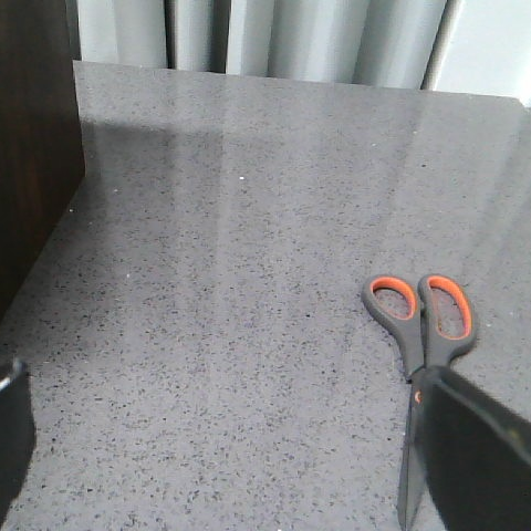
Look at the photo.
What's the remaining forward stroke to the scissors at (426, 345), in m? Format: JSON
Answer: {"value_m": 0.210}
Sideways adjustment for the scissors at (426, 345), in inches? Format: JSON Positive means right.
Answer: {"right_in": 5.0}
